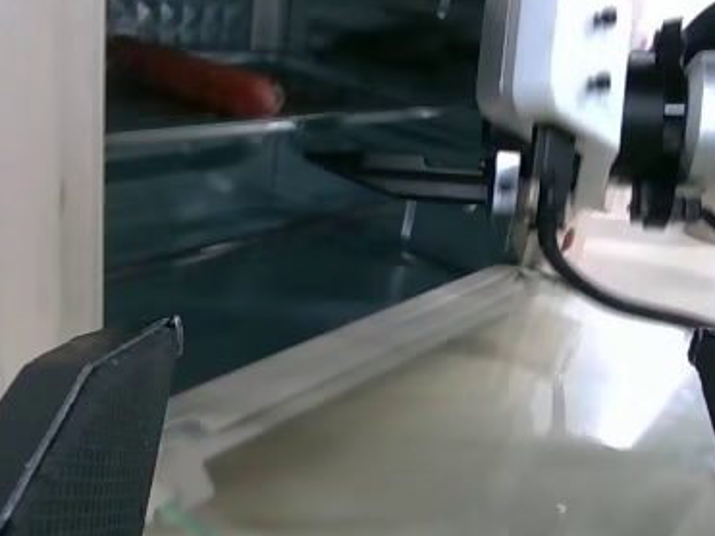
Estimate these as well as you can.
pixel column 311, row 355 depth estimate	28.1 centimetres
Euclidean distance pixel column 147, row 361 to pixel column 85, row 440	1.9 centimetres
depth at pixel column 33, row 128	17.2 centimetres
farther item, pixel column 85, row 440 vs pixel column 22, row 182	Pixel column 22, row 182
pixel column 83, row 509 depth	6.9 centimetres
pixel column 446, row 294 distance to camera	36.6 centimetres
